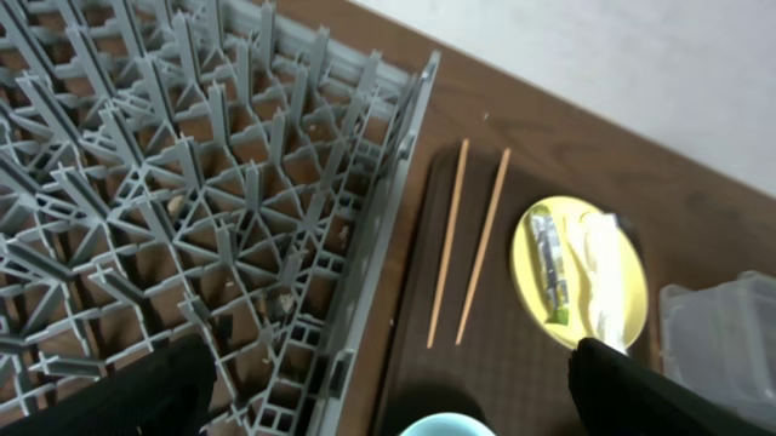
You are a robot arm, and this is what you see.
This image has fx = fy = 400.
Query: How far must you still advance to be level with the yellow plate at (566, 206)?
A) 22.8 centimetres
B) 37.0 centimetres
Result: B) 37.0 centimetres
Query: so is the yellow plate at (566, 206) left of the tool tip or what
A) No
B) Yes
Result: A) No
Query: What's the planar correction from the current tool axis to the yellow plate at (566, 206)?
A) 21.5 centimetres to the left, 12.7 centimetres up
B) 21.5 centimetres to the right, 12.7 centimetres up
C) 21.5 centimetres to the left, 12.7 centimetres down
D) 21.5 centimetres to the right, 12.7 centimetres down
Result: D) 21.5 centimetres to the right, 12.7 centimetres down
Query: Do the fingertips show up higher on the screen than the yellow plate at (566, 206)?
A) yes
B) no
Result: B) no
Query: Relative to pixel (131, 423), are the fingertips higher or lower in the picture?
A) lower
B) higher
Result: B) higher
